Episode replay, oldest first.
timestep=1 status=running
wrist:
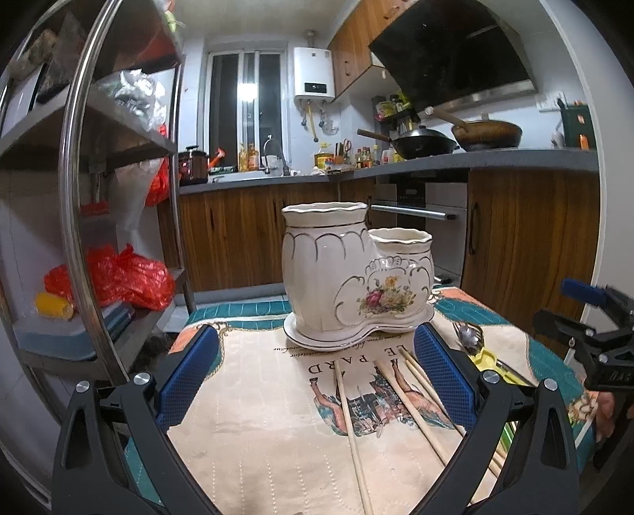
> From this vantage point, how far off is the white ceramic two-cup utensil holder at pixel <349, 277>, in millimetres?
about 214 millimetres
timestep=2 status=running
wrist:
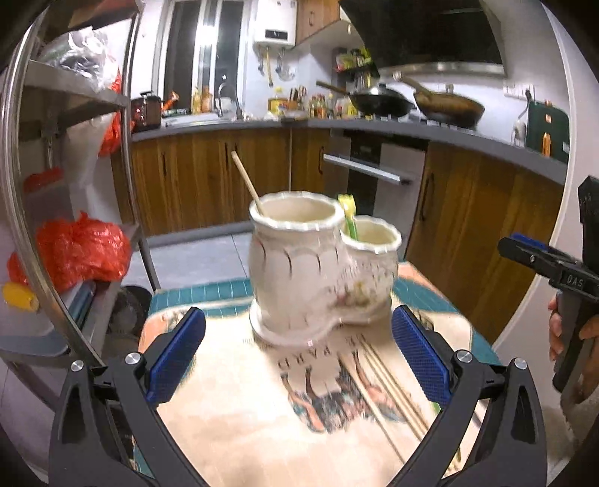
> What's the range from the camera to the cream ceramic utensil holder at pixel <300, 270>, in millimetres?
about 185 millimetres
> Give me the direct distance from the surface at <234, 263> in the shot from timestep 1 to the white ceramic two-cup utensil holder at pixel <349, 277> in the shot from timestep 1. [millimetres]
about 1423 millimetres
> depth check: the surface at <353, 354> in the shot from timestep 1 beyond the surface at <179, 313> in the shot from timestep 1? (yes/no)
no
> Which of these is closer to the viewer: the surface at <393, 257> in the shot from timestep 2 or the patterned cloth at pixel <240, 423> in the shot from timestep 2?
the patterned cloth at pixel <240, 423> in the shot from timestep 2
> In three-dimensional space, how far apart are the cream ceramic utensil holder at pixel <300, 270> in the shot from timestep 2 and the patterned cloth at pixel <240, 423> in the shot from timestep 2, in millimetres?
about 153 millimetres
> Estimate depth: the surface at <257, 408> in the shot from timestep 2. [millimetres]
about 174 millimetres
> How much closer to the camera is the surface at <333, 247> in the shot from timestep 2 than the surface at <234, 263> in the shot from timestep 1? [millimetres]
1334 millimetres
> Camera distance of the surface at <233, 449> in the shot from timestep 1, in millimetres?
about 127 millimetres
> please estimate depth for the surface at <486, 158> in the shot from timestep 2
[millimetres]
about 389 millimetres
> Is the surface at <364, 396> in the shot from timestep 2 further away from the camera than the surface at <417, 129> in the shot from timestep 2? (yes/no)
no
